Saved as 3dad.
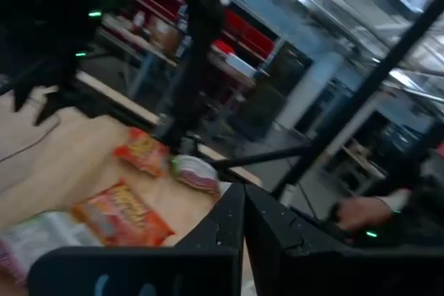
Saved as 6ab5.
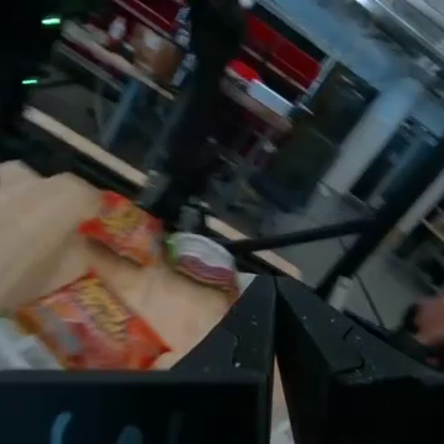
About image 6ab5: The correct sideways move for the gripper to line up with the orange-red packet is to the left.
